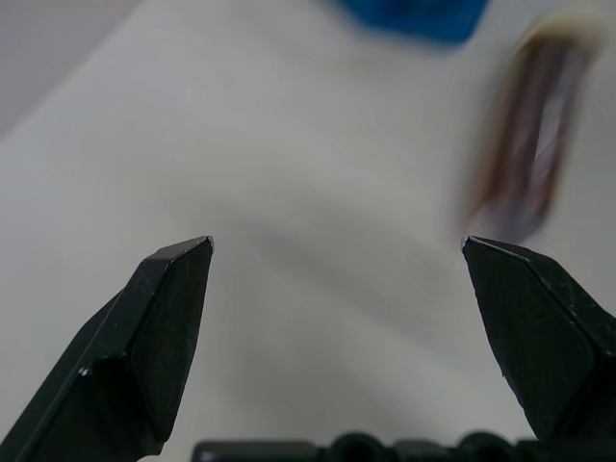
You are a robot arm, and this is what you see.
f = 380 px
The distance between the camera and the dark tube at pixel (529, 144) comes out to 15.6 cm.
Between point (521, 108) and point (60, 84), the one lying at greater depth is point (60, 84).
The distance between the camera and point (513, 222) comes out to 15.1 cm.
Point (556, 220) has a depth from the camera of 15.7 cm.
